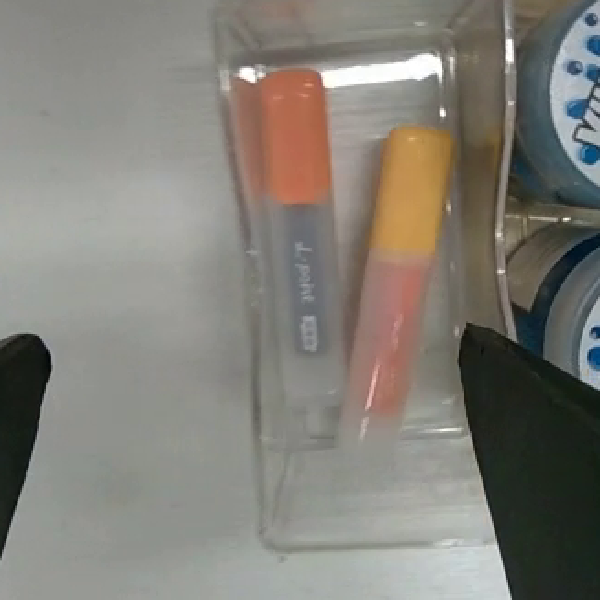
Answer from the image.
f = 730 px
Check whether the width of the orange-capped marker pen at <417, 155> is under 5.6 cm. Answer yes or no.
Yes.
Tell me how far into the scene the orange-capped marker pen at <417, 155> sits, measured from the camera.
25.0 cm.
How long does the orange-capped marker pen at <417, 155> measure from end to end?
12.0 cm.
